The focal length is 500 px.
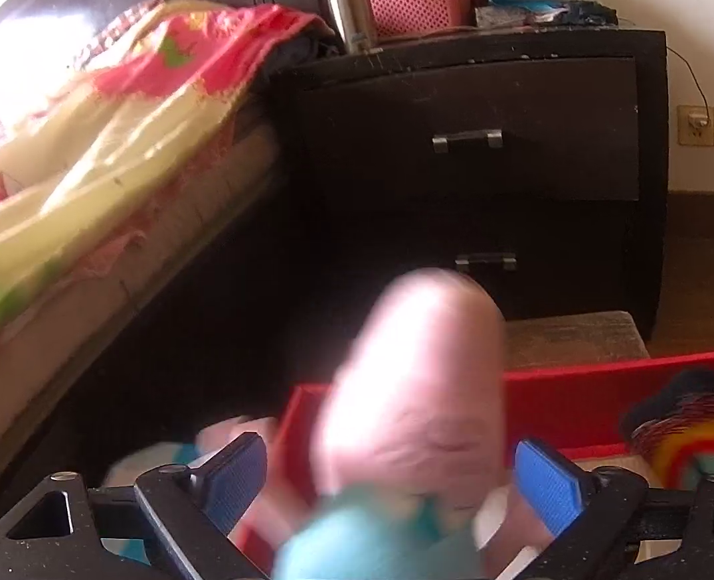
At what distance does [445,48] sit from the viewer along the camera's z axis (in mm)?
570

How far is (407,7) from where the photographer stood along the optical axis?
703 mm

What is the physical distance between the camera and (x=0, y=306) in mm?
292

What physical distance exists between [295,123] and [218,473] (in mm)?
647

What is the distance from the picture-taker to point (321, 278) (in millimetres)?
804

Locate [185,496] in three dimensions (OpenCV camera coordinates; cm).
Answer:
(-3.3, 3.8, 8.4)

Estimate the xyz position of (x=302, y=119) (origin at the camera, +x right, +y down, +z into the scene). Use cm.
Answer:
(-7.9, -24.3, 67.5)

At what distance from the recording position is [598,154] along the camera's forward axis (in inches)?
22.16

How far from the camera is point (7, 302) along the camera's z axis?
11.75 inches

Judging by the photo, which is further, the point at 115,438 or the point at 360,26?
the point at 360,26

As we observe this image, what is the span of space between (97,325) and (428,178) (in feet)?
1.490

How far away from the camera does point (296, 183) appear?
73.1 cm

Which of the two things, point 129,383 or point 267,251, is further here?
point 267,251

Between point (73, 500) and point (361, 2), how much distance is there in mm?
737

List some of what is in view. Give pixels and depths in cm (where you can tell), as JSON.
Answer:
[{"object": "floral quilt", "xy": [30, 174], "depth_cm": 52.1}, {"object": "red box", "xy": [587, 400], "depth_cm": 25.2}, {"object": "pink pig plush toy", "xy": [414, 413]}]

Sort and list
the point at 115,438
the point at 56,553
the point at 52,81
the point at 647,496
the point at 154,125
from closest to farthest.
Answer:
the point at 56,553 → the point at 647,496 → the point at 115,438 → the point at 154,125 → the point at 52,81

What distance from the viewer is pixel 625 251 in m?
0.623

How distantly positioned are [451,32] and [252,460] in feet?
2.489
